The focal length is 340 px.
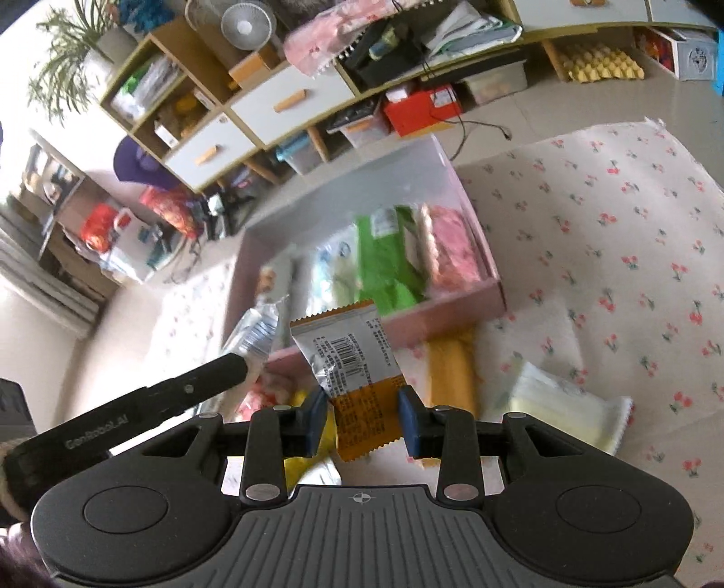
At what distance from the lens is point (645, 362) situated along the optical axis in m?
0.160

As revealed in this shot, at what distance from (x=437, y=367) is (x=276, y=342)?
0.492 feet

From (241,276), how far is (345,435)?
0.279 metres

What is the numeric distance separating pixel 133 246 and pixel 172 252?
0.245 meters

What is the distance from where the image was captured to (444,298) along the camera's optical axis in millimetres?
210

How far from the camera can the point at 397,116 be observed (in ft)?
2.977

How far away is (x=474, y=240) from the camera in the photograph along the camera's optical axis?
25.4cm

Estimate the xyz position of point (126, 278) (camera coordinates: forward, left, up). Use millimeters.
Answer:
(1708, 1456, 207)

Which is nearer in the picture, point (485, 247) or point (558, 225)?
point (485, 247)

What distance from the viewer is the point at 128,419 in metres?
0.109

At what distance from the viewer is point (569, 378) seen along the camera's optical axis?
0.610 feet

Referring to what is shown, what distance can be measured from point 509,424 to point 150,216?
6.266 ft

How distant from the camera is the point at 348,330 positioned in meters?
0.135

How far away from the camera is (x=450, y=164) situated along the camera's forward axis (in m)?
0.265

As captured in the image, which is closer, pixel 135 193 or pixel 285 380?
pixel 285 380

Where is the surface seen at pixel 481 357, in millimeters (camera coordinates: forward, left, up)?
(226, -83, -32)

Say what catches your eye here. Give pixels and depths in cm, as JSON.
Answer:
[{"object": "orange snack packet", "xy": [357, 375], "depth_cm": 12.9}]

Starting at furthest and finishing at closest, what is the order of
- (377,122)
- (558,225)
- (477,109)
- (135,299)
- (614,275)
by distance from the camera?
(135,299)
(377,122)
(477,109)
(558,225)
(614,275)
